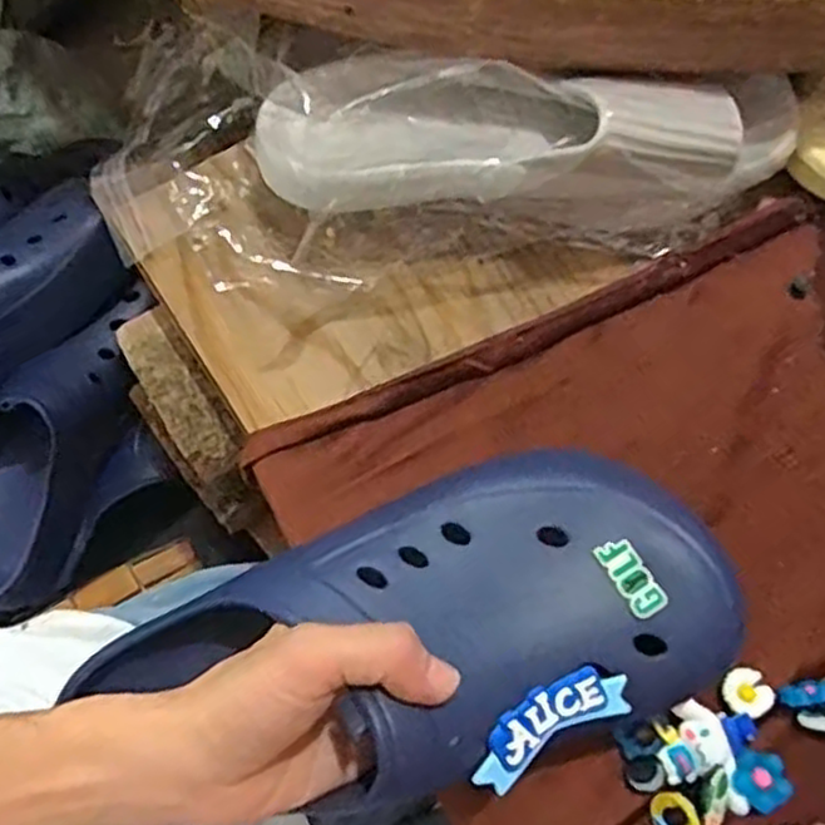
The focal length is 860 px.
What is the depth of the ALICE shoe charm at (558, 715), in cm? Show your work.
Opposite edges: (470, 779), (626, 676)
True span across the line of sight ≈ 6.7 cm
Span in pixels = √((626 - 470)² + (779 - 676)²) = 187 px
Depth = focal length · true span / span in pixels = 860 · 6.7 / 187 = 30.8 cm
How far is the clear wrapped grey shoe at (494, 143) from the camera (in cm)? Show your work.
Opposite edges: (256, 126), (790, 157)
True span across the line of sight ≈ 25.3 cm
Span in pixels = √((790 - 256)² + (157 - 126)²) = 535 px
Depth = focal length · true span / span in pixels = 860 · 25.3 / 535 = 40.7 cm
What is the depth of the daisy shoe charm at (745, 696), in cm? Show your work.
Opposite edges: (721, 694), (775, 694)
True span across the line of sight ≈ 2.4 cm
Span in pixels = 775 - 721 = 54 px
Depth = focal length · true span / span in pixels = 860 · 2.4 / 54 = 38.2 cm
